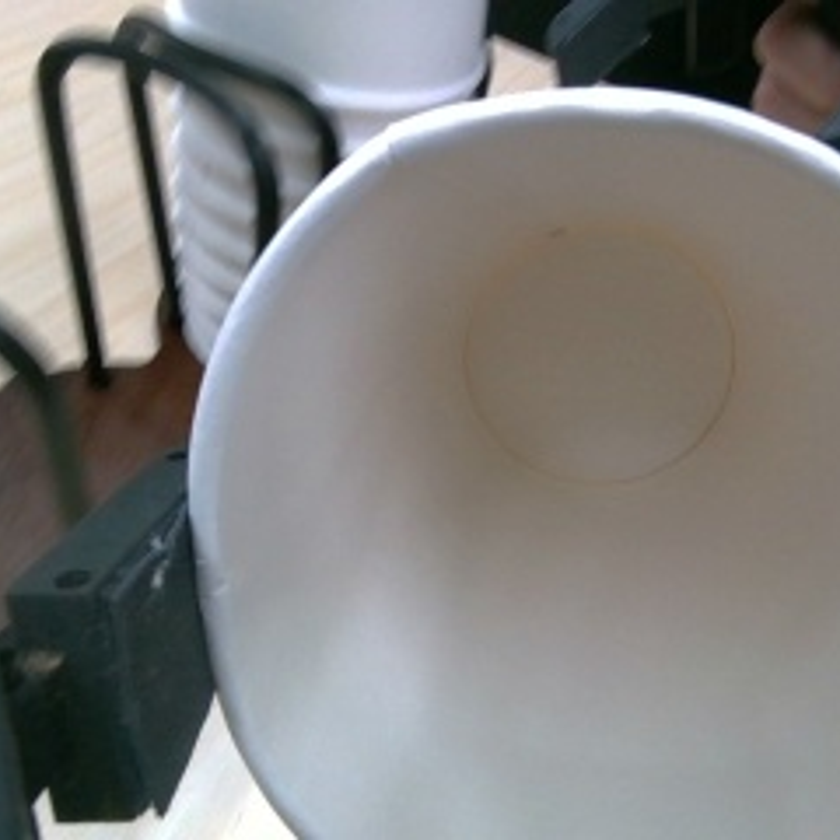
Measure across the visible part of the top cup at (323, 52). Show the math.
Physical size ≈ 7.2 cm
Edges: (218, 52), (484, 52)
Apparent size = 484 - 218 = 266 px
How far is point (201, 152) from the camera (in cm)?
21.2
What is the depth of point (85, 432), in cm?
24.0
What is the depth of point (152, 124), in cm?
22.0
